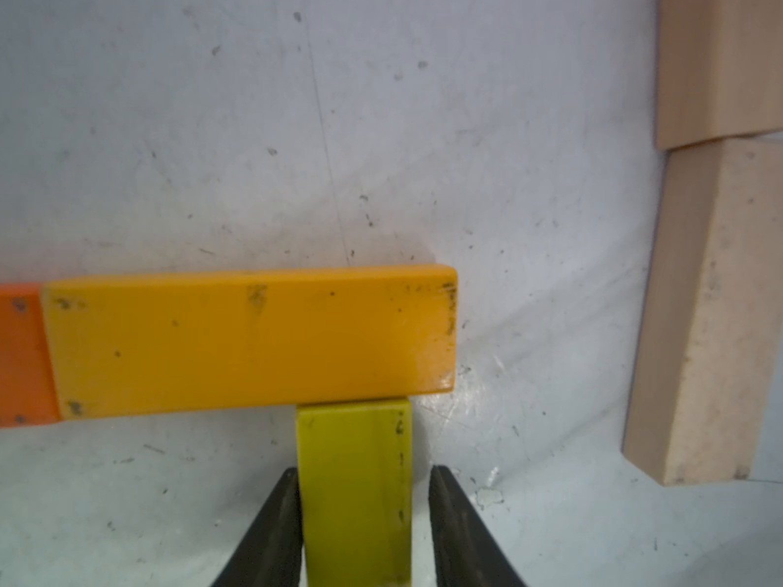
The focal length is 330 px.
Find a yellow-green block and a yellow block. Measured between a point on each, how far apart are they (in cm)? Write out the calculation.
Yellow-green block: pixel (353, 481), depth ≈ 8.2 cm
Yellow block: pixel (249, 339), depth ≈ 7.5 cm
Gap across the image ≈ 4.1 cm
Depth gap = 8.2 - 7.5 = 0.7 cm
Straight-line distance = √(gap across the image² + depth gap²) = √(4.1² + 0.7²) = 4.2 cm
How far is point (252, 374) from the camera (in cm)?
7.7
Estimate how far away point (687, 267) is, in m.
0.086
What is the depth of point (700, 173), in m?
0.083
